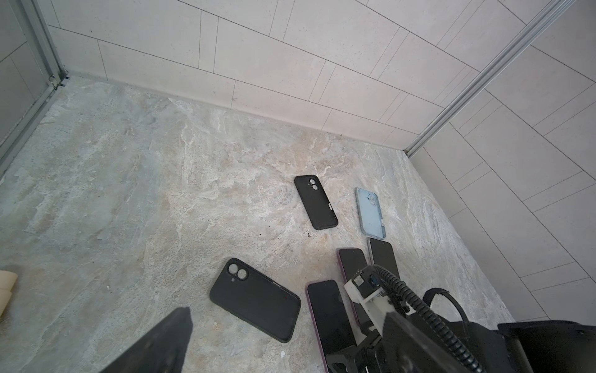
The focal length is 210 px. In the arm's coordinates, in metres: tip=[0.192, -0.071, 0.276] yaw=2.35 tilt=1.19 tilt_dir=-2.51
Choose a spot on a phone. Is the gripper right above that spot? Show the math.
Phone: at (325, 310)
Spot straight below the gripper: (214, 364)
Offset right in the picture: about 0.181 m
Offset up in the picture: about 0.077 m
Picture right, in the arm's axes = (cos(yaw), sin(yaw)) = (cos(2.35), sin(2.35)) = (-0.703, 0.711)
Picture up, in the arm's axes = (-sin(yaw), cos(yaw)) = (-0.711, -0.703)
Move = offset right * picture right + offset up * picture up = 0.181 * (-0.703, 0.711) + 0.077 * (-0.711, -0.703) = (-0.182, 0.075) m
Target = tip + move = (0.192, -0.071) + (-0.182, 0.075) = (0.010, 0.004) m
Length of the move = sqrt((-0.182)^2 + 0.075^2) = 0.197 m
Lined up (within 0.02 m)? 0.197 >= 0.02, so no
